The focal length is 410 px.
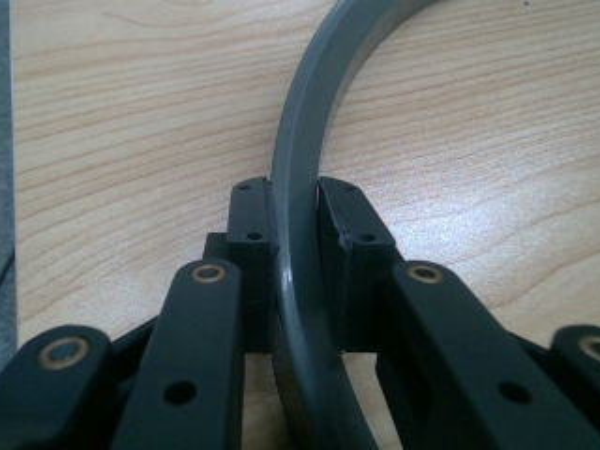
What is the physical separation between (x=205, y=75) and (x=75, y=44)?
4.7 cm

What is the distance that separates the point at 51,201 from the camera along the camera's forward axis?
112mm

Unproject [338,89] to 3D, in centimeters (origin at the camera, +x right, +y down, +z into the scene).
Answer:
(1.0, -3.7, 11.3)

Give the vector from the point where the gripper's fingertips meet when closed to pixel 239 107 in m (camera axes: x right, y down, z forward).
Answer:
(-0.016, -0.033, 0.021)

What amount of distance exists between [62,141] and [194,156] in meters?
0.041

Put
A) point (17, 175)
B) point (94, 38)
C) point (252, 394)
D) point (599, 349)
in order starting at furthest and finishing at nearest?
point (94, 38), point (17, 175), point (252, 394), point (599, 349)

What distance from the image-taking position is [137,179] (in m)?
0.117

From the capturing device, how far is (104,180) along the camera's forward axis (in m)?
0.115

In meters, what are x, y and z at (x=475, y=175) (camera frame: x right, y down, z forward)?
(0.053, -0.015, 0.127)

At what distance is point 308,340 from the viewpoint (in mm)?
82

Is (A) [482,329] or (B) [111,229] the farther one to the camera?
(B) [111,229]

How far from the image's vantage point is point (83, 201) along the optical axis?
0.369ft

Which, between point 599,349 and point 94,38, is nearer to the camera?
point 599,349

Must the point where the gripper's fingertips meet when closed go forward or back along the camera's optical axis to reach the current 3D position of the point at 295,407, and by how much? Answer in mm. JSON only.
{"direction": "back", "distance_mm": 27}

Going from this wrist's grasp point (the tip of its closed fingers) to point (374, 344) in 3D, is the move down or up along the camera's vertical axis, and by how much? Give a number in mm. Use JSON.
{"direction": "down", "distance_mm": 29}

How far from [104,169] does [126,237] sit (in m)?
0.023

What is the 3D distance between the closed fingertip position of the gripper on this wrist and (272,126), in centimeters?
3.3

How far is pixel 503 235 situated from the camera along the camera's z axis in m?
0.120

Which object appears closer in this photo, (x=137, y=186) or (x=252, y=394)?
(x=252, y=394)

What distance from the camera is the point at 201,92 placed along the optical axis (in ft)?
0.425

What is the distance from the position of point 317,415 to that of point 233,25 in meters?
0.127

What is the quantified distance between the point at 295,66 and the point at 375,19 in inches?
1.14

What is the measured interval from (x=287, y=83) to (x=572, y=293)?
0.103 m

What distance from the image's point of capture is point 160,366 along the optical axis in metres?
0.054

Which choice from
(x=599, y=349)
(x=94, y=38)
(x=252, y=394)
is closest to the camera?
(x=599, y=349)

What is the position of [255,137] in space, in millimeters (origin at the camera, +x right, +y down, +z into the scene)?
(-14, -27, 125)

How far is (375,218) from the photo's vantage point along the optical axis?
8.5cm
